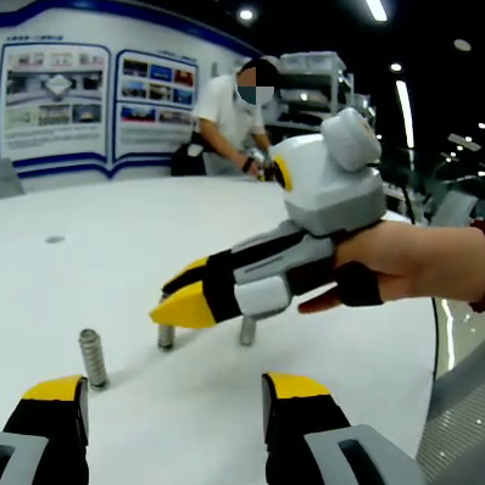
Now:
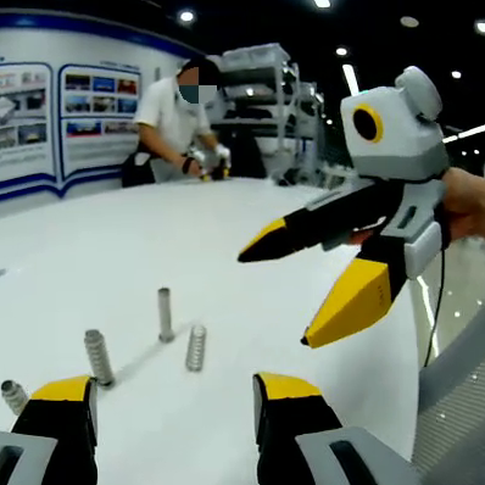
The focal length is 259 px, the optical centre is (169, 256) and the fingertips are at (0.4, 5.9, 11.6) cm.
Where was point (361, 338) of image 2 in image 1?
[381, 342]
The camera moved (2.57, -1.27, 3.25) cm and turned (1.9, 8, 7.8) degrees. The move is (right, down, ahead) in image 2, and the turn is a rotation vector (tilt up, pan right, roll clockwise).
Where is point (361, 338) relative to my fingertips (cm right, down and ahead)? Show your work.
Match in image 1: (381, 342)
Lens distortion: too large to triangulate
Depth ≈ 22.2 cm
Right of the camera ≈ 21.6 cm
Down from the camera ≈ 9.2 cm
From the fingertips = (right, down, depth) - fingertips = (21.6, 9.2, 22.2) - (0.4, 5.9, 11.6) = (21.2, 3.3, 10.6) cm
Between the fingers? no
